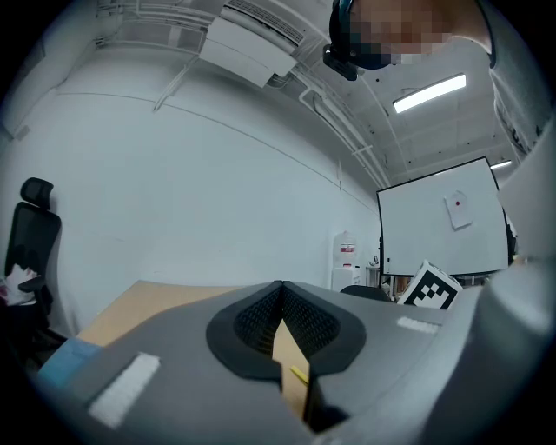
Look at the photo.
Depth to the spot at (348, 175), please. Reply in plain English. Seen from the camera, the spot at (348, 175) lies at a depth of 2292 mm.
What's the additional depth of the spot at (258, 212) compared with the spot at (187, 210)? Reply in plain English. The difference in camera distance, the spot at (258, 212) minus the spot at (187, 210), is 316 mm.
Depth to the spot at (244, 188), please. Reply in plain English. The distance between the lens and the spot at (244, 188) is 1029 mm.
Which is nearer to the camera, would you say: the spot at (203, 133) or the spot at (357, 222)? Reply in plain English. Between the spot at (203, 133) and the spot at (357, 222), the one more in the foreground is the spot at (203, 133).
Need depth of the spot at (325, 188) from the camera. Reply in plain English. The image puts the spot at (325, 188) at a depth of 1722 mm.
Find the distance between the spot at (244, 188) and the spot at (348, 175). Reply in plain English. The 3D distance between the spot at (244, 188) and the spot at (348, 175) comes to 2149 mm.
